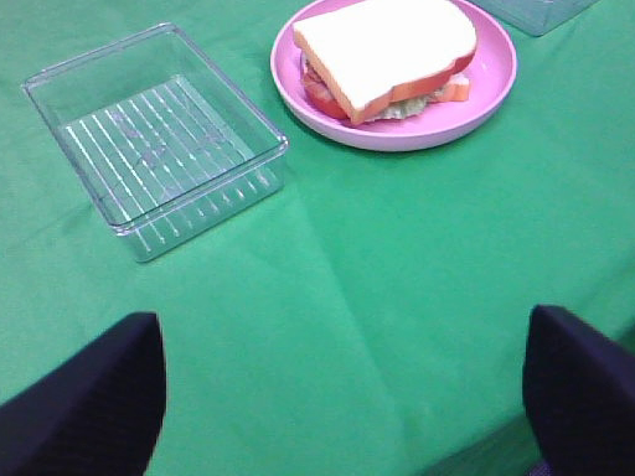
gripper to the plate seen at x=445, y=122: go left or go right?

right

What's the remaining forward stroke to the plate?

39.1 centimeters

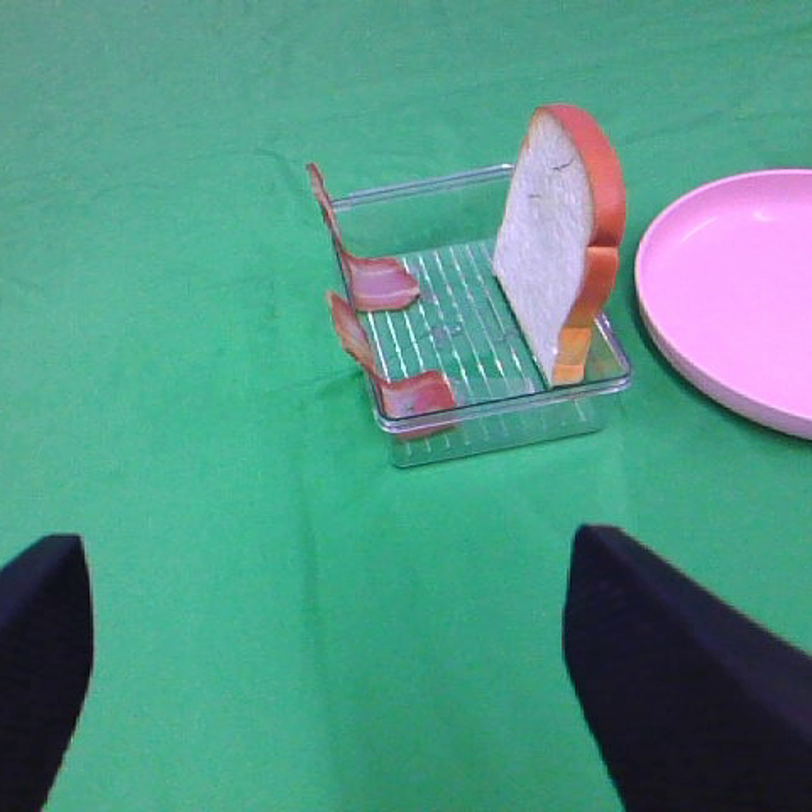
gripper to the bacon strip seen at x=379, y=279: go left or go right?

right

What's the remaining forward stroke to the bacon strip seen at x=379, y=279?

43.5 centimeters

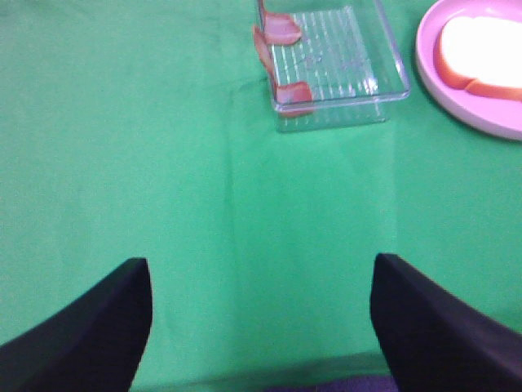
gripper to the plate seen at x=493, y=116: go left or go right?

right

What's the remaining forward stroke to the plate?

31.2 centimeters

